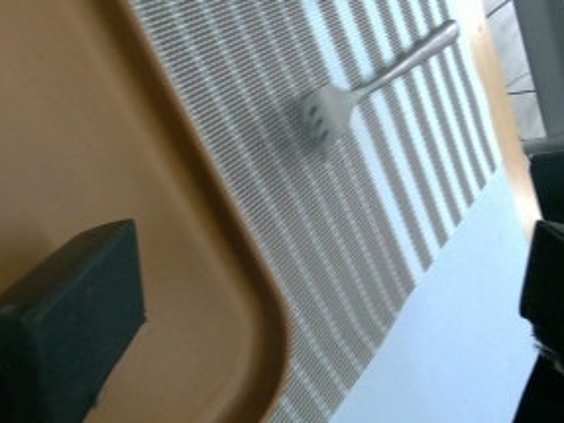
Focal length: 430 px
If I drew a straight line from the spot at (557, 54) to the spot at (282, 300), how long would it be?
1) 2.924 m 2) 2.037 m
2
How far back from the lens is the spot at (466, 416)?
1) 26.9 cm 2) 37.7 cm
1
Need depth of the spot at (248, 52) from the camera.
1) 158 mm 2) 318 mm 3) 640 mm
1
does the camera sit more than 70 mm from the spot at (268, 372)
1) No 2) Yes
2
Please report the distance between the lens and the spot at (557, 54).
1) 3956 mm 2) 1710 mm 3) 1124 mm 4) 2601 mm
2
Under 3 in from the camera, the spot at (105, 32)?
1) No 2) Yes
1
